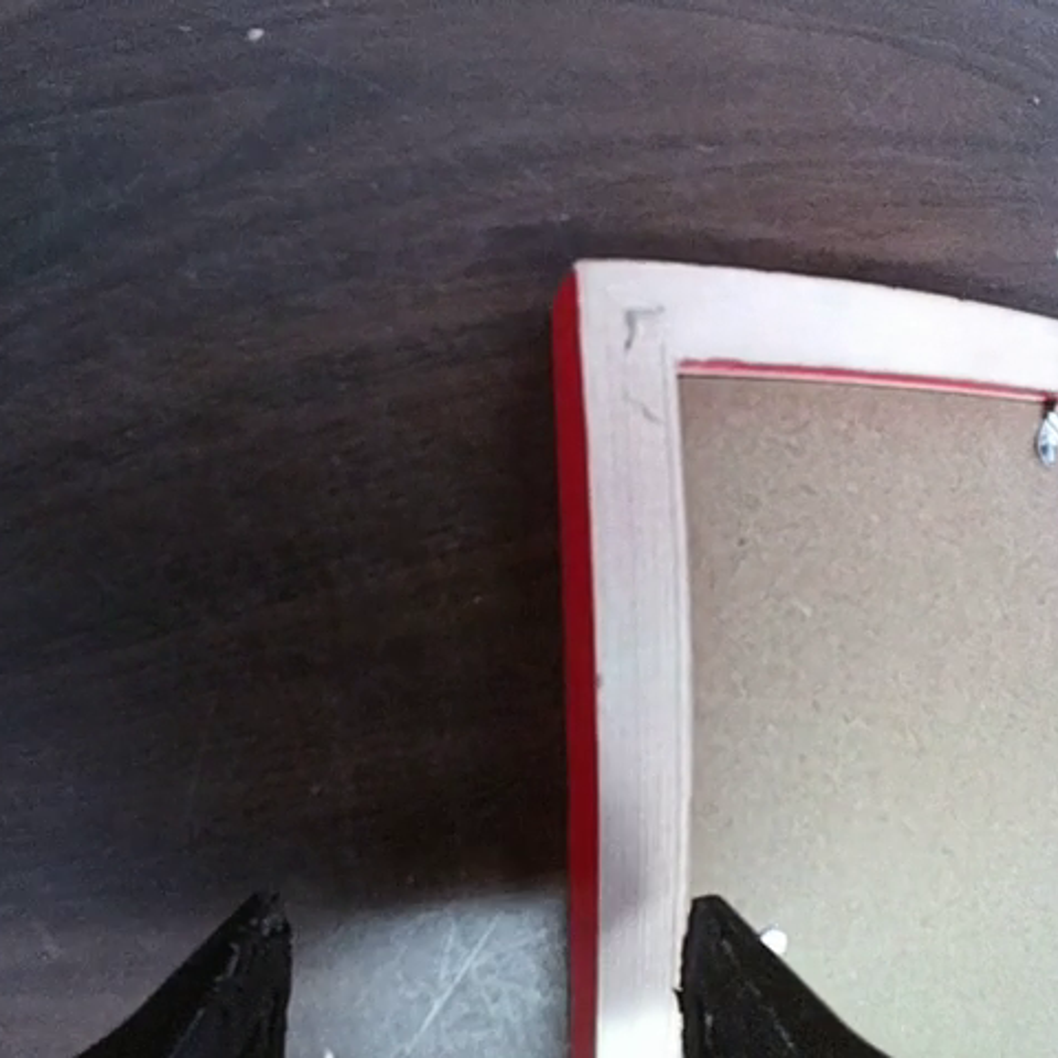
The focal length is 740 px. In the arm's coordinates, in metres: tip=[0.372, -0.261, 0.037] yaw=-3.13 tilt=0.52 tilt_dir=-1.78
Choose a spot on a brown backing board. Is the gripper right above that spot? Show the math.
Brown backing board: pixel (929, 616)
Going straight down, the gripper lands at: (467, 871)
Error right in the picture ≈ 0.085 m
Error up in the picture ≈ 0.043 m
Picture right, in the arm's axes = (cos(yaw), sin(yaw)) = (cos(-3.13), sin(-3.13)) = (-1.000, -0.012)
Picture up, in the arm's axes = (-sin(yaw), cos(yaw)) = (0.012, -1.000)
Move = error right × picture right + error up × picture up = 0.085 × (-1.000, -0.012) + 0.043 × (0.012, -1.000) = (-0.084, -0.044) m
New position = tip + move = (0.372, -0.261) + (-0.084, -0.044) = (0.288, -0.305) m
Length of the move = √((-0.084)² + (-0.044)²) = 0.095 m
Lined up (within 0.02 m)? 0.095 ≥ 0.02, so no
